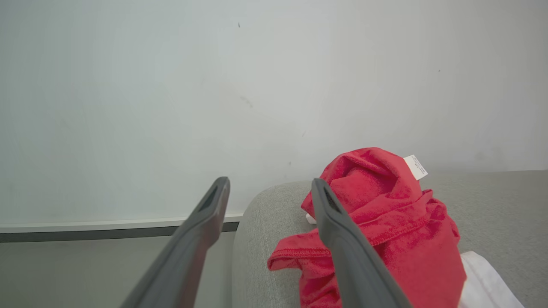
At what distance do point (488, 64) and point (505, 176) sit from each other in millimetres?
390

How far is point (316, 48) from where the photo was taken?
478 millimetres

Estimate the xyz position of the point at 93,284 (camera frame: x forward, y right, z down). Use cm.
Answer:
(49.7, -44.4, 28.2)

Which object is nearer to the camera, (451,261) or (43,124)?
(451,261)

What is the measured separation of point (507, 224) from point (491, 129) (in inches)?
25.22

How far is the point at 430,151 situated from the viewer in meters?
0.681

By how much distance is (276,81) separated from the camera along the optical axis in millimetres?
499

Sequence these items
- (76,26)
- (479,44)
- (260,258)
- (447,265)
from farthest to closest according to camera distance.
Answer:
(479,44) → (76,26) → (260,258) → (447,265)

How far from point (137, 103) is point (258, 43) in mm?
302

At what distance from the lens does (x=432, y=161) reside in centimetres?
70.5

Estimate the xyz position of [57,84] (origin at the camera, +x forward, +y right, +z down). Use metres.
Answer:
(0.420, -0.455, -0.181)

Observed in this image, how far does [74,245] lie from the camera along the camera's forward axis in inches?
22.96

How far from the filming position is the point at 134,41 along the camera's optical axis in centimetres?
41.2

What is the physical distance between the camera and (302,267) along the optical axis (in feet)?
0.517

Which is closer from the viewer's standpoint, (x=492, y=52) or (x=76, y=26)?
(x=76, y=26)

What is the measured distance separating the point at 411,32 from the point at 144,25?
1.957ft

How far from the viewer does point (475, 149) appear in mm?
710

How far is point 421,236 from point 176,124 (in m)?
0.520

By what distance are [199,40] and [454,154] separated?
2.794 feet

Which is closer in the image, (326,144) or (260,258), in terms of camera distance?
(260,258)

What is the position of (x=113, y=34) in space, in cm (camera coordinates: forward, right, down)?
(40.0, -31.6, -27.0)

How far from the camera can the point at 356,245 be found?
0.237ft

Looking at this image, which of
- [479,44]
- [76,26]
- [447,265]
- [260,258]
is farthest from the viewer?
[479,44]
